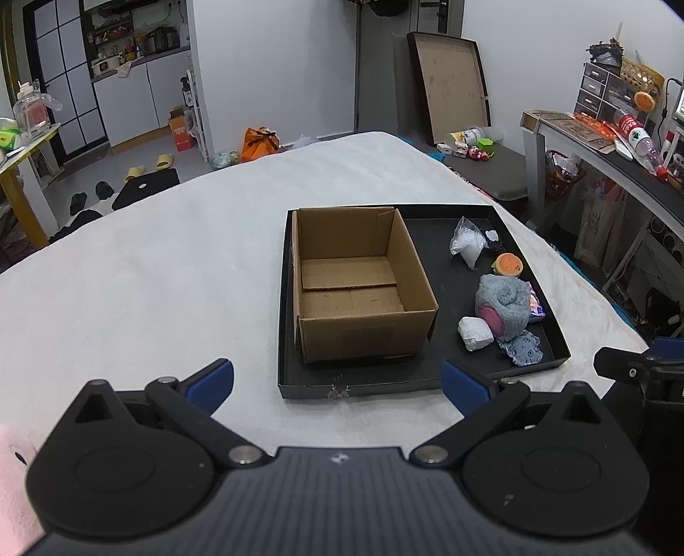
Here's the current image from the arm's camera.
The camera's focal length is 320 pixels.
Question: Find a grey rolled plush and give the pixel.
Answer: (x=505, y=303)

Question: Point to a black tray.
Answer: (x=367, y=388)

